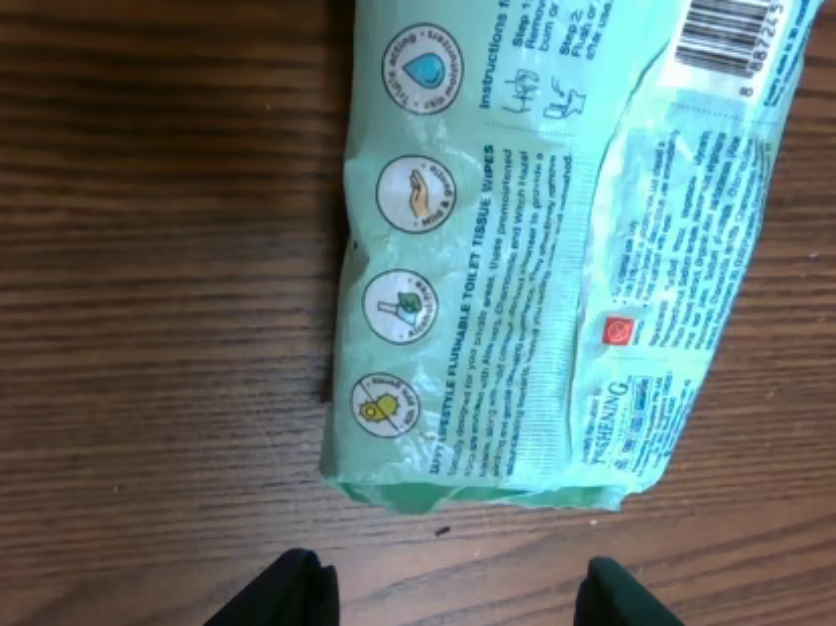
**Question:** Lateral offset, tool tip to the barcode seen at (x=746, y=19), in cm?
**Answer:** Roughly 4.7 centimeters to the right for the barcode seen at (x=746, y=19).

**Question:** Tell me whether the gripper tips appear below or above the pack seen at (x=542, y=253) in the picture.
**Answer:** The gripper tips appear below the pack seen at (x=542, y=253) in the picture.

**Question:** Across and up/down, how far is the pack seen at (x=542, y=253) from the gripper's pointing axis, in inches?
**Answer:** The sideways and vertical offset from the gripper's axis to the pack seen at (x=542, y=253) is 0.6 inches to the right and 1.5 inches up.

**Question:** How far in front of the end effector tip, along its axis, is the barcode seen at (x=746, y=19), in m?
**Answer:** 0.044 meters forward.

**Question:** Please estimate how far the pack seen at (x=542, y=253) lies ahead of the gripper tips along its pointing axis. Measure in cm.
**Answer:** 3.9 centimeters.

